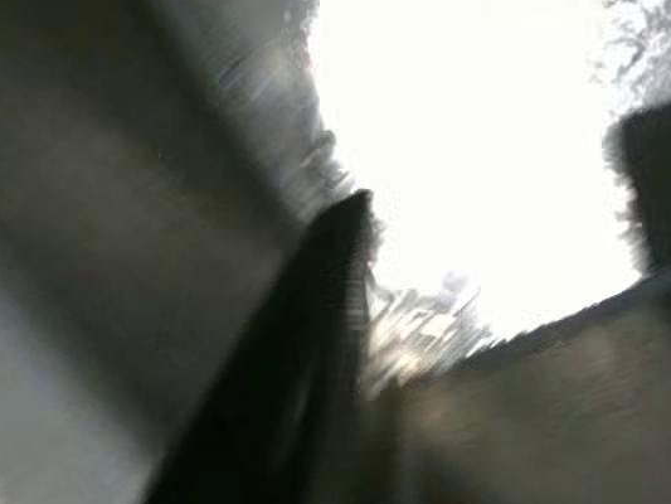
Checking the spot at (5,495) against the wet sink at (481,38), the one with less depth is the spot at (5,495).
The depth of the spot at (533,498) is 41.5 cm.
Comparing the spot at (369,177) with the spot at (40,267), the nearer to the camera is the spot at (40,267).
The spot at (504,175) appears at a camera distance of 46.1 cm.
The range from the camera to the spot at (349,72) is 45.2 cm.
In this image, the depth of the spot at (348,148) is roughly 46.8 cm.
